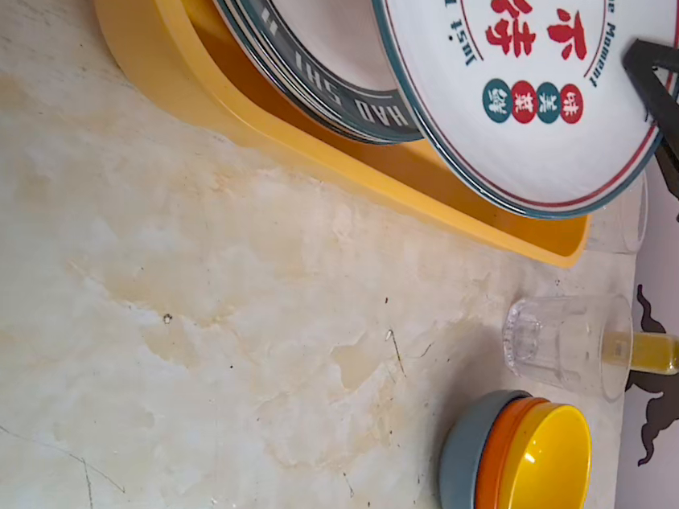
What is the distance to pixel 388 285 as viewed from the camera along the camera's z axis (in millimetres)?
341

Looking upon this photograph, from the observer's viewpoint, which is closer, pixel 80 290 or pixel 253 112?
pixel 253 112

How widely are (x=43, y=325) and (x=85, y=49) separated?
95 millimetres

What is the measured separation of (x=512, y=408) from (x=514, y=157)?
0.611 ft

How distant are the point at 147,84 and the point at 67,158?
0.127 ft

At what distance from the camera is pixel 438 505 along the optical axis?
15.15 inches

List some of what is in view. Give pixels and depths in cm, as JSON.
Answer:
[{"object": "amber bottle", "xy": [655, 356], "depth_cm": 56.5}]

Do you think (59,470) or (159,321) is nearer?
(59,470)

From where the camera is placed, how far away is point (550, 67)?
10.00 inches

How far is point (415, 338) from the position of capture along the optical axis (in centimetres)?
36.2

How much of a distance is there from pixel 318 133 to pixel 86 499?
0.612 feet

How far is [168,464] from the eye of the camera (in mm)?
244

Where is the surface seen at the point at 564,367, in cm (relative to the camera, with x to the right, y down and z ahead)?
(18.1, 8.4, 40.2)

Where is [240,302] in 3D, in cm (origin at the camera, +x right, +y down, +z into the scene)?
(-4.4, 2.2, 26.8)

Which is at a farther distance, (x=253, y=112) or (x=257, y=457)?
(x=257, y=457)

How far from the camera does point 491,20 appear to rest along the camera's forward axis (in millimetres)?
236

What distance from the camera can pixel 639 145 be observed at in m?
0.266

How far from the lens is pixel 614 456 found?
66.4 centimetres
